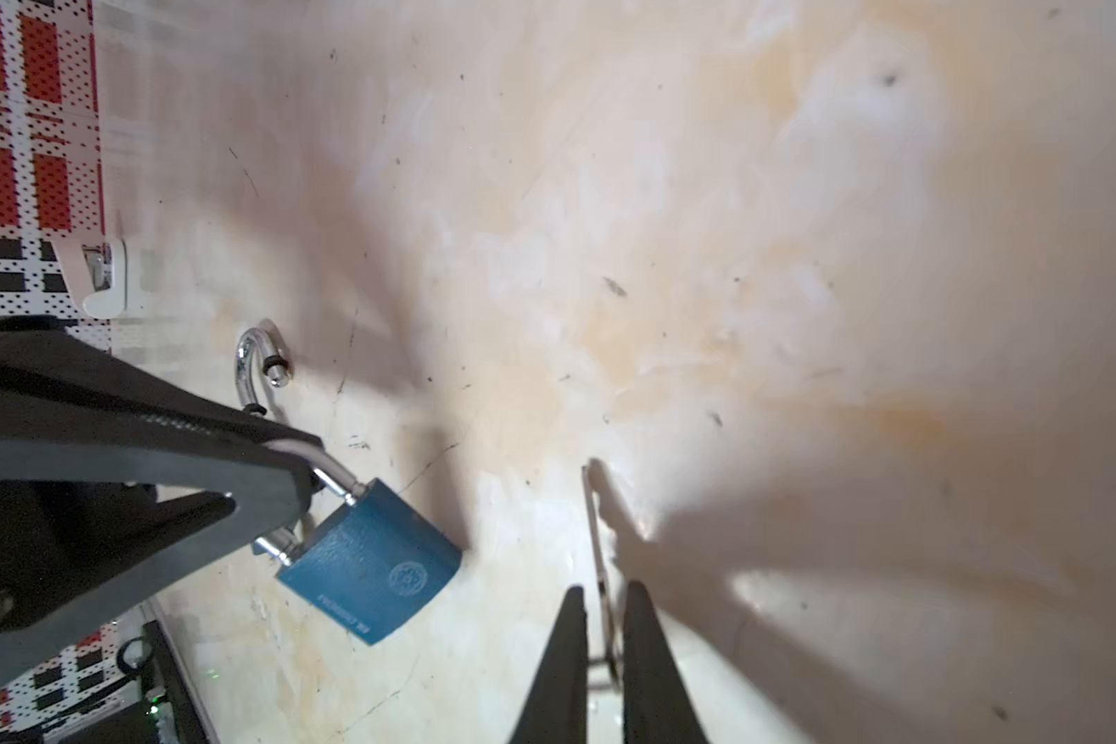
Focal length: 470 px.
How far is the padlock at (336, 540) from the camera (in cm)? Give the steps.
Actual size ~ 3.7 cm
Opposite edges: (297, 594), (381, 481)
Size in the image = sqrt((381 - 297)**2 + (594 - 481)**2) = 141 px
Distance = focal length * actual size / size in the image = 470 * 3.7 / 141 = 12.3 cm
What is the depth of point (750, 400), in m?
0.09
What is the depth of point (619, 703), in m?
0.11
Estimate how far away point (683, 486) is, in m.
0.10
